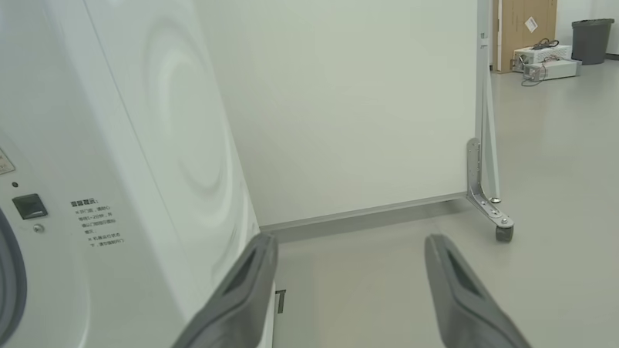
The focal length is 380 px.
Can you tell if the cardboard box @ (525, 10) is more than 6 m away from the camera?
A) No
B) Yes
A) No

depth from camera for the dark bin @ (590, 41)
A) 1.31 m
B) 2.74 m
C) 0.63 m
B) 2.74 m

Depth estimate for the surface at (149, 82), please.
A) 0.40 m
B) 0.19 m
C) 0.28 m
A) 0.40 m

Could you estimate how far the surface at (196, 198) is from the camera?
A) 0.70 m
B) 1.06 m
C) 0.47 m
D) 0.31 m
C) 0.47 m

Find the depth of the surface at (616, 233).
A) 2.08 m
B) 3.19 m
C) 1.36 m
D) 0.88 m
D) 0.88 m

How far is the surface at (32, 181) to the cardboard box @ (525, 10)?
A) 3.38 m
B) 5.53 m
A) 3.38 m

Tell me the distance from the camera to the surface at (502, 197).
A) 1.17 m
B) 0.84 m
C) 2.30 m
D) 1.64 m
A) 1.17 m

